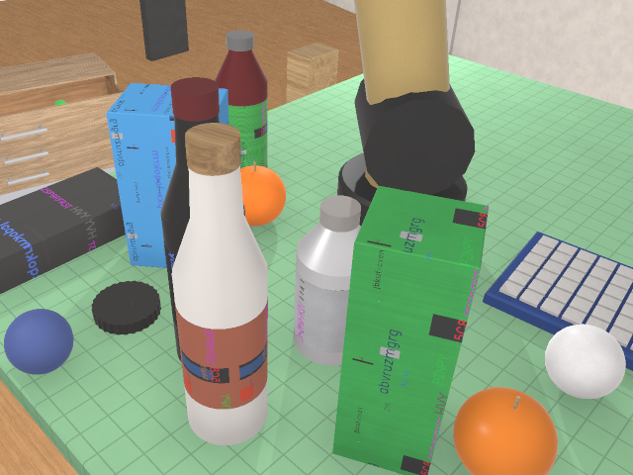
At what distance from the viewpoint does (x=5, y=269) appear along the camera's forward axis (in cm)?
55.5

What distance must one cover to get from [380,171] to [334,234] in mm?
190

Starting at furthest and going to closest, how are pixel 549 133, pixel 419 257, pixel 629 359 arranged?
1. pixel 549 133
2. pixel 629 359
3. pixel 419 257

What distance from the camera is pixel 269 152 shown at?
80.9 centimetres

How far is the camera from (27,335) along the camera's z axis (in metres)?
0.459

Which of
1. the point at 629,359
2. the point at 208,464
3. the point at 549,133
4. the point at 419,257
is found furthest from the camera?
the point at 549,133

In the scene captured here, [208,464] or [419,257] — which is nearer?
[419,257]

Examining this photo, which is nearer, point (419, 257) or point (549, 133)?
point (419, 257)

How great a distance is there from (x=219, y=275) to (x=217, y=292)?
11mm

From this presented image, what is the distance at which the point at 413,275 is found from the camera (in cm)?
33.7

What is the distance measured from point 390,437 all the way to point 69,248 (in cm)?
36.4

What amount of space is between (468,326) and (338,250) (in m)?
0.171

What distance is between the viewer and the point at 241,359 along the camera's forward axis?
0.400m

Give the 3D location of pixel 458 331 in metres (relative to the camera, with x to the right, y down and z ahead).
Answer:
(0.079, 0.052, 0.350)

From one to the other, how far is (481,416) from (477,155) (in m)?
0.484

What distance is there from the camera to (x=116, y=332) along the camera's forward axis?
528mm

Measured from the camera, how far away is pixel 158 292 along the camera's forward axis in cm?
57.6

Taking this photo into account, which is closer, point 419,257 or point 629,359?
point 419,257

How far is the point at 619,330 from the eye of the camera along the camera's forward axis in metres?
0.542

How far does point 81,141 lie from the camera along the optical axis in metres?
1.951

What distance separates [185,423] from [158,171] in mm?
216

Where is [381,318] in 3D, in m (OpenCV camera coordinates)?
(0.037, 0.046, 0.361)

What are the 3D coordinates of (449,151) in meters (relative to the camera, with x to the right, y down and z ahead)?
(0.131, -0.084, 0.619)
